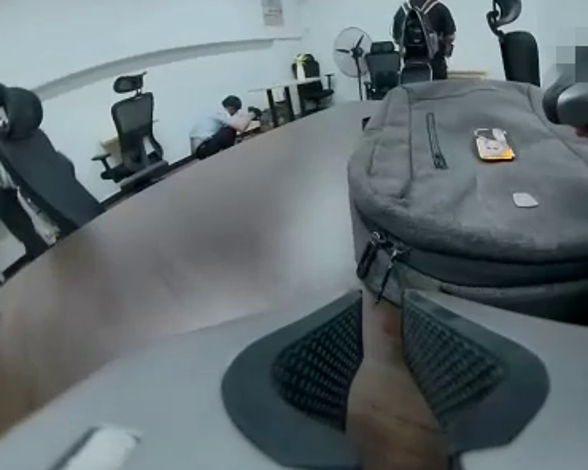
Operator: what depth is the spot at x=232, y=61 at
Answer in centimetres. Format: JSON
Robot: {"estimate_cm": 295.5}
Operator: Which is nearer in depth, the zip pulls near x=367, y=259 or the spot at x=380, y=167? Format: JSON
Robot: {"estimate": "zip pulls near x=367, y=259"}
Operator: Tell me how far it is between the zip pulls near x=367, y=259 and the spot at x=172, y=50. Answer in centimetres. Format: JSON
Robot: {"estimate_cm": 351.1}
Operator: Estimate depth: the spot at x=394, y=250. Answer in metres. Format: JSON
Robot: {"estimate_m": 0.139}
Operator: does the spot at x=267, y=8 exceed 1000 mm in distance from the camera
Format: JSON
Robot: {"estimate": true}
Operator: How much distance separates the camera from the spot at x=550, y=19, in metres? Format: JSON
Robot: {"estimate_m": 0.923}
